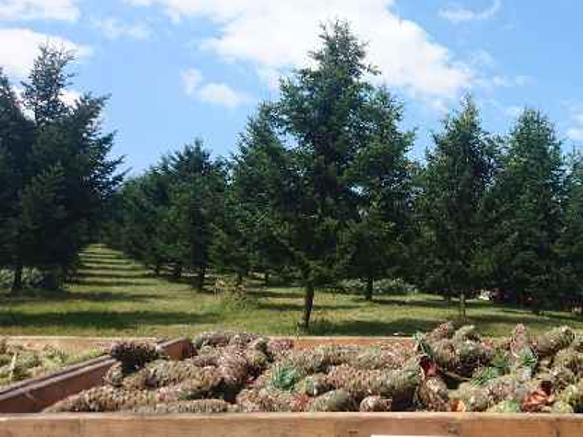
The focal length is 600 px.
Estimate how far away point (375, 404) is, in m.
3.584
